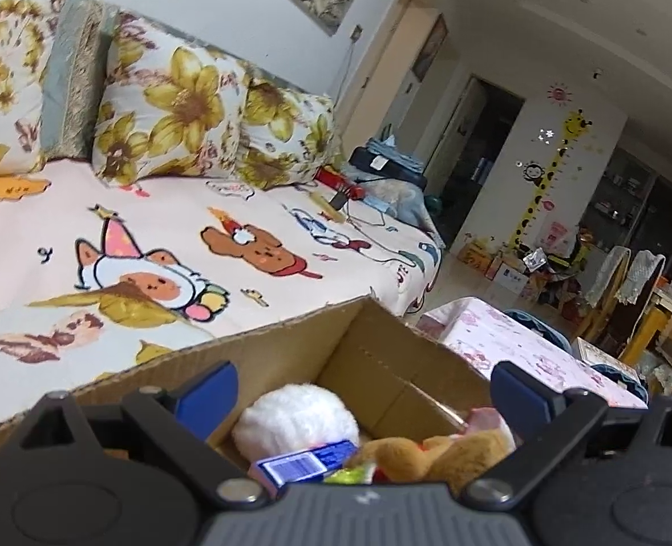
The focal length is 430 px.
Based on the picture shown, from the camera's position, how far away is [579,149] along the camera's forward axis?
3.462m

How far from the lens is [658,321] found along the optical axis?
163.9 cm

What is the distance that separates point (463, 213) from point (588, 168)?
1.516 meters

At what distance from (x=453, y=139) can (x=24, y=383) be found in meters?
4.505

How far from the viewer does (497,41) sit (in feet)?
11.215

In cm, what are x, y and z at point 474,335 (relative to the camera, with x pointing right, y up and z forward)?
(24.6, -11.2, 73.1)

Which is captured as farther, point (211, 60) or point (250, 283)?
point (211, 60)

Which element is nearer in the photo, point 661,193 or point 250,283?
point 250,283

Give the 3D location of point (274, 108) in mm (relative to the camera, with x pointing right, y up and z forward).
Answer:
(-194, 504, 1239)

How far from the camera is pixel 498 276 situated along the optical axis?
374.6 centimetres

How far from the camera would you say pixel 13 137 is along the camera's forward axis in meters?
0.514

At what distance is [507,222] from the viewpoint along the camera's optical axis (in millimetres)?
3827

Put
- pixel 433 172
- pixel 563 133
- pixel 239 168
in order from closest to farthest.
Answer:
pixel 239 168, pixel 563 133, pixel 433 172

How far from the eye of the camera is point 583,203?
3531mm

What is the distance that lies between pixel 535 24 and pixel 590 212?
223.8 centimetres

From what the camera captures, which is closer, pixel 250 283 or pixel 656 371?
pixel 250 283

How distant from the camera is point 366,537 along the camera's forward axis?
0.054 m

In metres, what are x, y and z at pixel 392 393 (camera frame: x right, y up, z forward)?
(0.040, -0.089, 0.303)

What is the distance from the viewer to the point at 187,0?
97.4cm

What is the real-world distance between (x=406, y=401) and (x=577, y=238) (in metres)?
3.944

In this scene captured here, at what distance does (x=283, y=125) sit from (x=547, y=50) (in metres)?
2.981

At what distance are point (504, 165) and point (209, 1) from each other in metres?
3.401

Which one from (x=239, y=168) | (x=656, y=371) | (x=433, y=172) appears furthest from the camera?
(x=433, y=172)
